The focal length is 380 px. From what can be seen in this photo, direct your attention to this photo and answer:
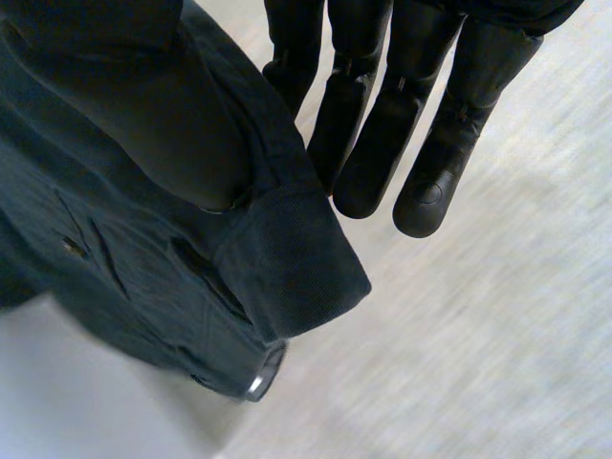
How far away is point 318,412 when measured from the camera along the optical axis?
0.495m

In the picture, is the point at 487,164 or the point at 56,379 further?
the point at 487,164

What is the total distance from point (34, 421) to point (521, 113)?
0.660 meters

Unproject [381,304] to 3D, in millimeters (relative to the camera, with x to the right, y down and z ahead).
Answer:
(104, 104, 503)

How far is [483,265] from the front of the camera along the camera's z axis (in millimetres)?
487

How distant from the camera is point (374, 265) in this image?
513mm

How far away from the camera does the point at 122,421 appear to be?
42.6 centimetres

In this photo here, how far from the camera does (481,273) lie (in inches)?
19.13

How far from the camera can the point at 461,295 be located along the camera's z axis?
1.596 ft

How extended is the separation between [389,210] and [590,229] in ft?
0.818

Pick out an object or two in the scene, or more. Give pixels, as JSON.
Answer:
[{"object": "small metal button", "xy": [74, 248]}, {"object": "garment", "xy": [144, 267]}]

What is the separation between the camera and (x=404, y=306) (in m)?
0.497

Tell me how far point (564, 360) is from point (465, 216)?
0.683 ft

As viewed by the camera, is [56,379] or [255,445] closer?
[56,379]

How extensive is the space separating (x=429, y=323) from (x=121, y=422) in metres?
0.388

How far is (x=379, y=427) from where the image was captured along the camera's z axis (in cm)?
47.8

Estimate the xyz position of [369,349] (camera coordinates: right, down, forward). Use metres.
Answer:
(0.088, 0.162, 0.496)
